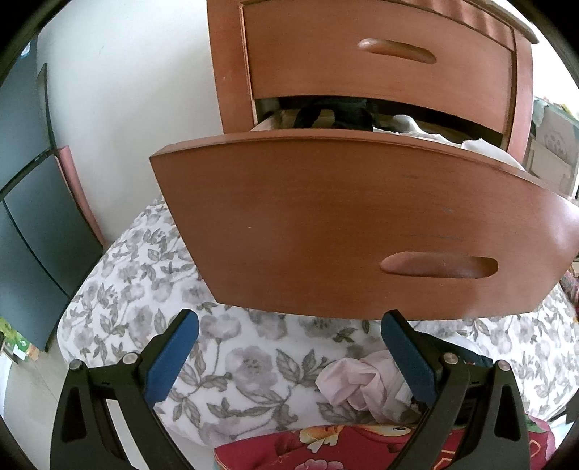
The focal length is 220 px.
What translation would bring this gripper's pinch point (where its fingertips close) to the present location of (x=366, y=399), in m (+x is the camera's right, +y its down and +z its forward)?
(0.079, 0.119, 0.044)

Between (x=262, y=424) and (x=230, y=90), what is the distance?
387 mm

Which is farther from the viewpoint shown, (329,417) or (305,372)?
(305,372)

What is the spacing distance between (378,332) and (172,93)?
0.861 meters

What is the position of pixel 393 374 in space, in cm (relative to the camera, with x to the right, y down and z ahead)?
(9.8, 11.9, 16.6)

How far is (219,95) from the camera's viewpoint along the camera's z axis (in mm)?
215

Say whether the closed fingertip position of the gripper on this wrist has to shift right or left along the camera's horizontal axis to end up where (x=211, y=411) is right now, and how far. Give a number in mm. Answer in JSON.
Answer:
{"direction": "left", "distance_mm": 91}

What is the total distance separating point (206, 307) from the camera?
31.2cm

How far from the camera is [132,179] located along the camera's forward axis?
838mm

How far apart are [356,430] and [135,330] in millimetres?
343

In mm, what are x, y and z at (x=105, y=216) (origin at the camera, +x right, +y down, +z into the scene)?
(-1204, -200, 1082)

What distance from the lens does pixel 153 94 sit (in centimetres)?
54.0

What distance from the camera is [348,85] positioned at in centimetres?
19.2

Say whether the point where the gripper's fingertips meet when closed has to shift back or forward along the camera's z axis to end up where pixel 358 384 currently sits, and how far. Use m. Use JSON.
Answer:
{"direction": "forward", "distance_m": 0.061}

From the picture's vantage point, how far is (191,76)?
1.624 ft

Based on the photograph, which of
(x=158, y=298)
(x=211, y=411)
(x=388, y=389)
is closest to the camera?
(x=388, y=389)

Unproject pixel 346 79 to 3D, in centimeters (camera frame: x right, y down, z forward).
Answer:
(6.3, -18.4, 18.6)

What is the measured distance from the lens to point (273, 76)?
199 mm

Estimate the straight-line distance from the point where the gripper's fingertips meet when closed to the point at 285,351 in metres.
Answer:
0.158

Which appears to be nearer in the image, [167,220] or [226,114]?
[226,114]

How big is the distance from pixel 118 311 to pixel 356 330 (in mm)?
405

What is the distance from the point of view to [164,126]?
2.095ft

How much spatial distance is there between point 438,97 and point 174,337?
31.8 cm

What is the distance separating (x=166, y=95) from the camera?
0.548 meters

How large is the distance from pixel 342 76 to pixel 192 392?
41.2 cm

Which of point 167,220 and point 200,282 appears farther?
point 167,220

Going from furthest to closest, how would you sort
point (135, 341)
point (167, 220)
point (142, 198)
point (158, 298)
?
1. point (142, 198)
2. point (167, 220)
3. point (158, 298)
4. point (135, 341)
